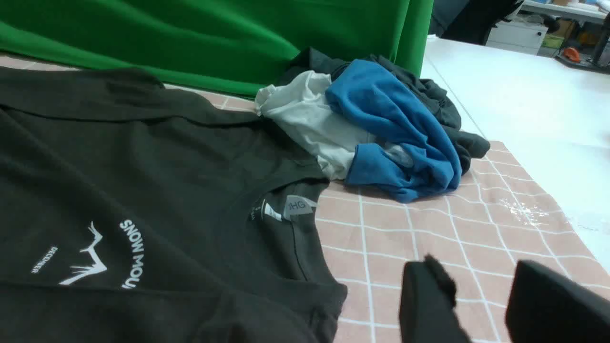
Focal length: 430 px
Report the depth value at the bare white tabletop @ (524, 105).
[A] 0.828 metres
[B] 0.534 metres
A
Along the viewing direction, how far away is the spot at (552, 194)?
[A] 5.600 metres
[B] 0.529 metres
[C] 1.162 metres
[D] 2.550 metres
B
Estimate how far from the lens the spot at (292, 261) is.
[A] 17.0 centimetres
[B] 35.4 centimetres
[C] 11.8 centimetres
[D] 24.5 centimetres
B
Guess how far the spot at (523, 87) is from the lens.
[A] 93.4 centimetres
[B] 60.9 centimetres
A
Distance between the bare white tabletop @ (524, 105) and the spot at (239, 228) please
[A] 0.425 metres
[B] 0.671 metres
B
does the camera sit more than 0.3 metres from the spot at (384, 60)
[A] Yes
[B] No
A
